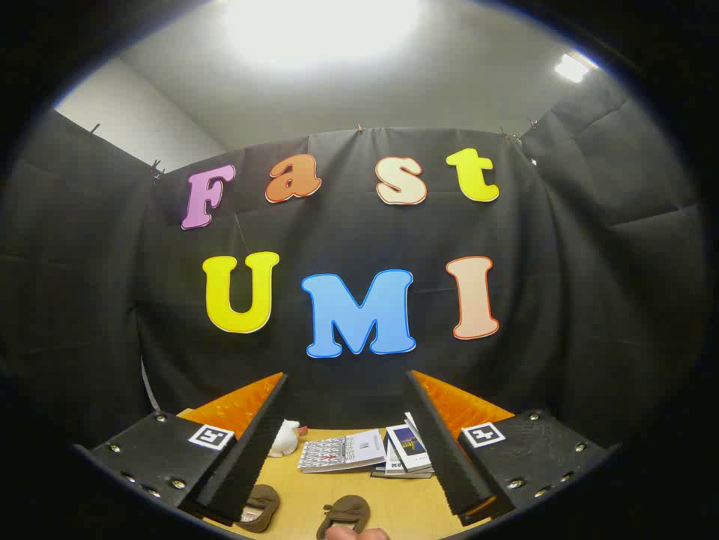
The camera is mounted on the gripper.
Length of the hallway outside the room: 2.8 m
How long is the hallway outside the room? The hallway outside the room is 2.8 m long.
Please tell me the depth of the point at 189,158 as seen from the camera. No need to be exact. 2041mm
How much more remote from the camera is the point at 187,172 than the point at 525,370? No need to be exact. 254mm
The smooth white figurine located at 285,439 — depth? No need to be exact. 526mm
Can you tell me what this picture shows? A wide-angle view between two black and orange gripper jaws shows a wooden table with small brown shoes, books and a white object, in front of a black curtain with colourful letters spelling "Fast UMI".
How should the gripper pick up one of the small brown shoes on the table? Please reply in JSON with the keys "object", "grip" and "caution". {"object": "small brown shoe", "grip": "close the jaws gently on both sides of the shoe and lift straight up", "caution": "avoid squeezing hard, as the shoe may bend, and wait until the person's fingers are clear"}
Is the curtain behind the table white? No, the curtain is black.
